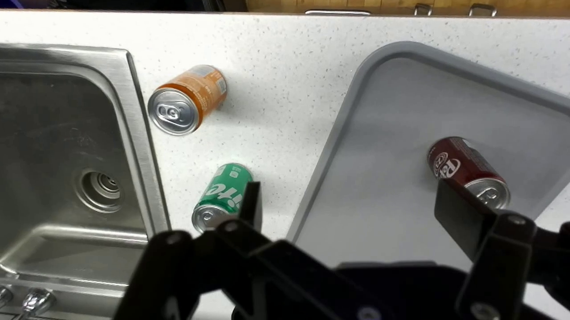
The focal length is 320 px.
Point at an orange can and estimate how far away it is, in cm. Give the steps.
Position in the image: (187, 98)
Edges: (170, 80), (206, 116)
Apparent size = sqrt((206 - 170)**2 + (116 - 80)**2) = 51 px
True size ~ 5.0 cm
Distance = focal length * true size / apparent size = 320 * 5.0 / 51 = 31.4 cm
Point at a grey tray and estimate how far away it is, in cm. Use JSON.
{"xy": [424, 96], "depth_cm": 39.6}
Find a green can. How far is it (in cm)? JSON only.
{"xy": [222, 197], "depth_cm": 39.9}
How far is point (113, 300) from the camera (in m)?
0.676
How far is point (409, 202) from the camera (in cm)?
46.9
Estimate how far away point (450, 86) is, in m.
0.387
